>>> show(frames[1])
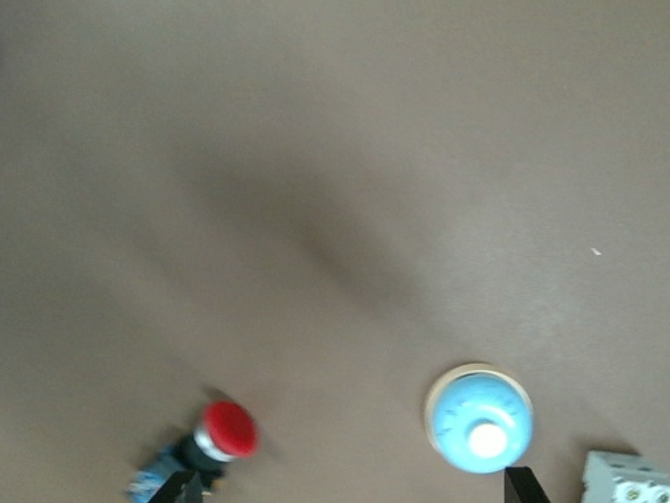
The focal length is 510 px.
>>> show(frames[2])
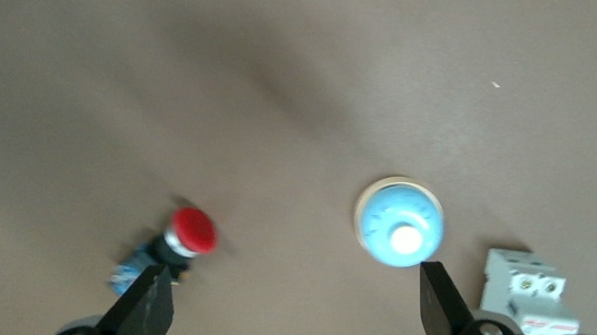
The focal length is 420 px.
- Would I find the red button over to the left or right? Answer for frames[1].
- left
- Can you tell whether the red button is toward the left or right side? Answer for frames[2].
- left
